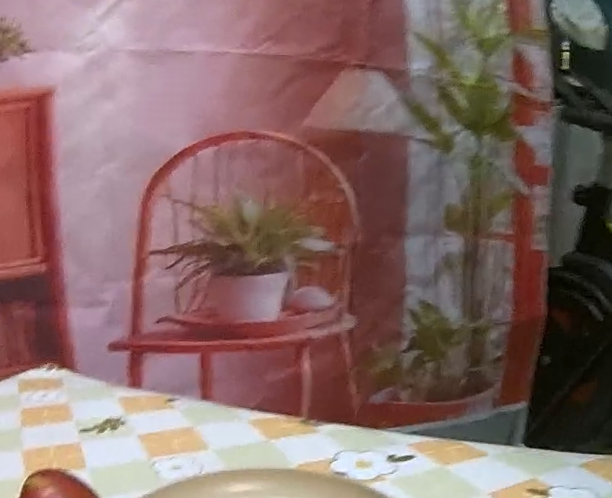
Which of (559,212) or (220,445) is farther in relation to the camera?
(559,212)

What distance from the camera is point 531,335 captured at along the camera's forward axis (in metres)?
1.322

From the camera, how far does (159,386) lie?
994mm

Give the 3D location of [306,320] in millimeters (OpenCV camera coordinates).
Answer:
(1, 132, 1092)

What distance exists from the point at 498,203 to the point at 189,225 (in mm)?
670

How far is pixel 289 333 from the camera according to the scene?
1081mm

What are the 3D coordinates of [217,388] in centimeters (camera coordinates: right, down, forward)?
(-16.1, 25.1, 103.6)

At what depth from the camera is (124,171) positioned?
3.047 feet

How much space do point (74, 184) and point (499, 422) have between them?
108.3 cm

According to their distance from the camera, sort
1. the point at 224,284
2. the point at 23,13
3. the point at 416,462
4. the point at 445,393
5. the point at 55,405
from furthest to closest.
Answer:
the point at 445,393 → the point at 224,284 → the point at 23,13 → the point at 55,405 → the point at 416,462

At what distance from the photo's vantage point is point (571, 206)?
4.563 feet

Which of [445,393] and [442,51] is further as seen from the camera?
[445,393]

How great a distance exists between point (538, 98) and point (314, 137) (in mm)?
577

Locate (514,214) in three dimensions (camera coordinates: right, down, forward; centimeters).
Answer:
(46.5, -9.3, 126.3)

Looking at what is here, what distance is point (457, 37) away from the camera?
3.798ft

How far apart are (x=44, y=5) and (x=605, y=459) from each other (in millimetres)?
995

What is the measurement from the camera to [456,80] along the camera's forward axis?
1.167 m

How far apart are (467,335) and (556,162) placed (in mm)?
521

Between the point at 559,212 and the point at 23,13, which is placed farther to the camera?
the point at 559,212

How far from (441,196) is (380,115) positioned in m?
0.212

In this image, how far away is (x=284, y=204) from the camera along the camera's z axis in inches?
41.31

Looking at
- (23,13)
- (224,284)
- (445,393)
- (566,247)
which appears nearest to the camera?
(23,13)

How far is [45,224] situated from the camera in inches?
34.71
